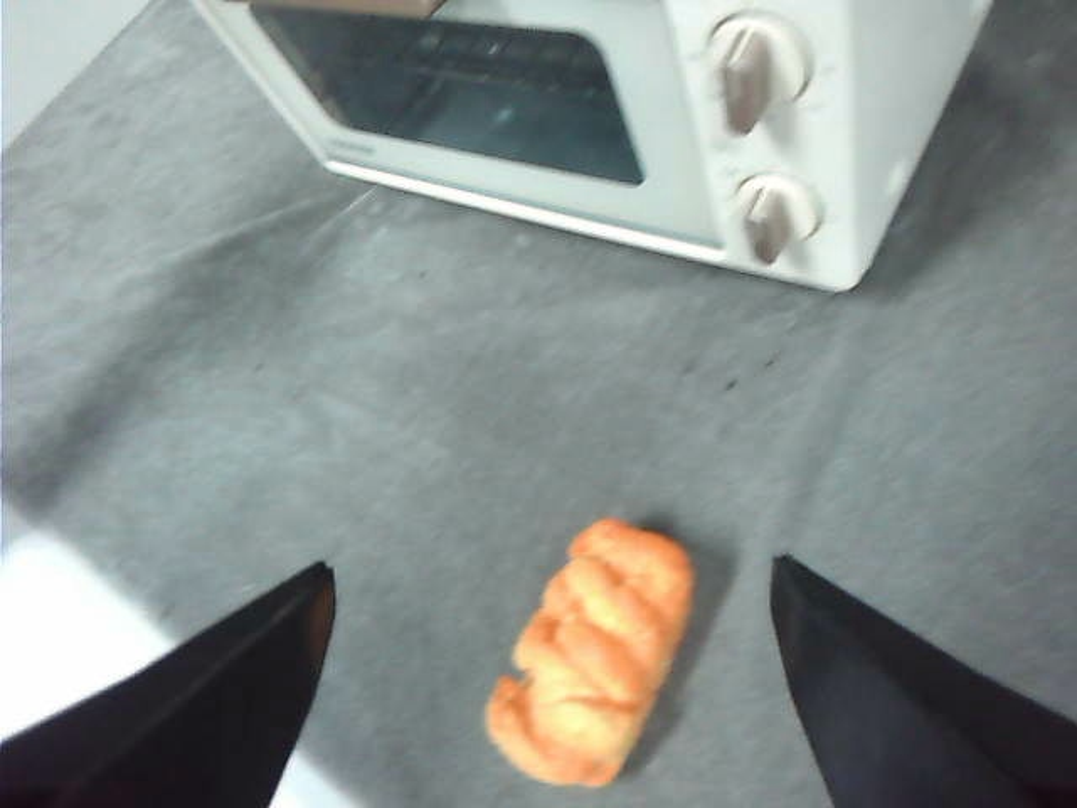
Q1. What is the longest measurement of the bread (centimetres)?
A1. about 10.5 centimeters

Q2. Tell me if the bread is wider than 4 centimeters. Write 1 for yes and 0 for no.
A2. 1

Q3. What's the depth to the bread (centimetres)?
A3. about 29.8 centimeters

